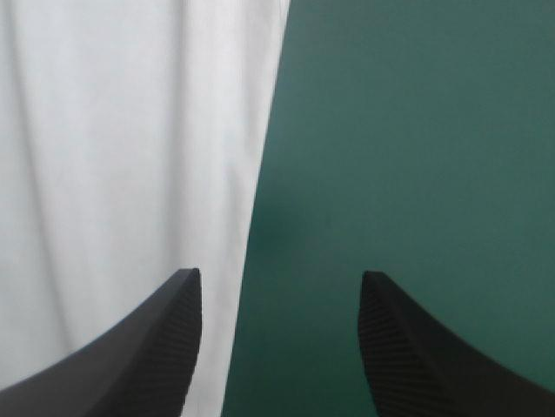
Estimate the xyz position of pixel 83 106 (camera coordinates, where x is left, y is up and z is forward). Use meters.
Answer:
(0.093, 0.049, 0.206)

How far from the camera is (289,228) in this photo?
22.6 centimetres

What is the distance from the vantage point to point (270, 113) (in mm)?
219

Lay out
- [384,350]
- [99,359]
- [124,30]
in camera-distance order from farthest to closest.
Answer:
[124,30], [384,350], [99,359]

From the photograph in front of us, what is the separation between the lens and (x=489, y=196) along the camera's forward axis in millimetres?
240

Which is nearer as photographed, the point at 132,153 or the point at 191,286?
the point at 191,286

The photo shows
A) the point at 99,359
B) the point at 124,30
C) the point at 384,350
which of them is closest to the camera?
the point at 99,359

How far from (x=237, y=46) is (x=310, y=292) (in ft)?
0.435

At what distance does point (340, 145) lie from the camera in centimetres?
22.6

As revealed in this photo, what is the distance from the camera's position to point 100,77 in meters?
0.206

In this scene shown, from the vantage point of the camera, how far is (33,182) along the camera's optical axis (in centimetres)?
20.5

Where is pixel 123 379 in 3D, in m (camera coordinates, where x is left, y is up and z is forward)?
(0.024, -0.027, 0.070)

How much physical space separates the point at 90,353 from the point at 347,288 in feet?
0.563

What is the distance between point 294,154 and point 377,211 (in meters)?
0.055

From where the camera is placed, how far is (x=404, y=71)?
8.94 inches

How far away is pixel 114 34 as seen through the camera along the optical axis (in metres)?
0.205

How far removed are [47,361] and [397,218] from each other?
0.628ft

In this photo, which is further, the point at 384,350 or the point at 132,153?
the point at 132,153

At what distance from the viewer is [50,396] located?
64 mm

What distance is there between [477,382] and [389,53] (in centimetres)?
19.1

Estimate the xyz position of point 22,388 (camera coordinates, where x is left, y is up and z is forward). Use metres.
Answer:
(0.038, -0.027, 0.066)

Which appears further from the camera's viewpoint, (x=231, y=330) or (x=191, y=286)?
(x=231, y=330)

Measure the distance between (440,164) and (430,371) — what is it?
18.0 centimetres
